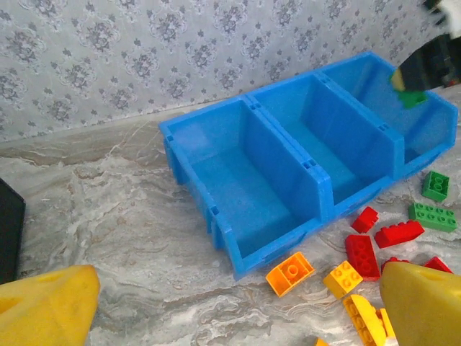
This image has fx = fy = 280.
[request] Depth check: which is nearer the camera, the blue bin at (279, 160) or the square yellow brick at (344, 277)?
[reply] the square yellow brick
